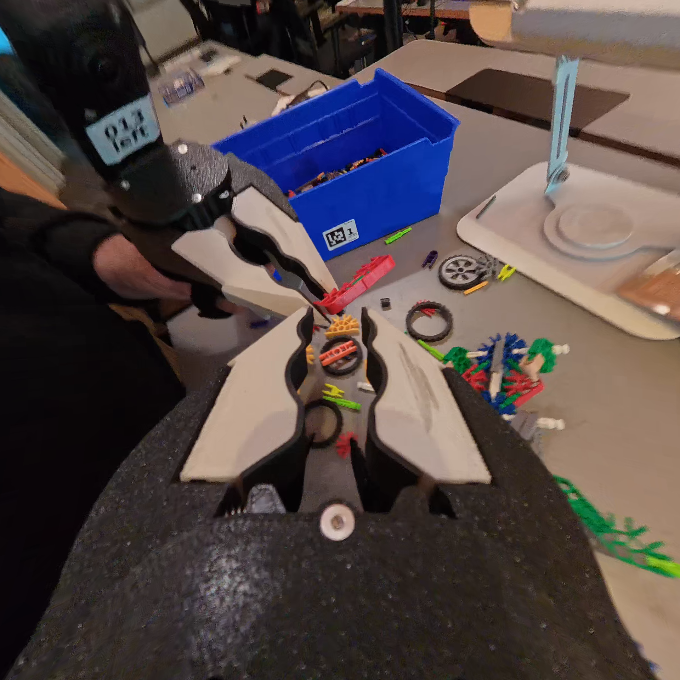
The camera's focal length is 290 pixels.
From where this photo was taken, how far away is the spot at (465, 287) in centimetres? No need to be exact. Reply in plain English.
30 cm.
I'm trying to tell which is farther from the camera, the spot at (403, 424) or the spot at (23, 359). Reply in plain English.
The spot at (23, 359) is further away.
Could you check which is nearer to the camera, the spot at (122, 52) or the spot at (445, 269)? Reply in plain English.
It's the spot at (122, 52).
Who's farther from the camera here, the spot at (62, 222) or the spot at (148, 307)? Reply in plain English.
It would be the spot at (148, 307).
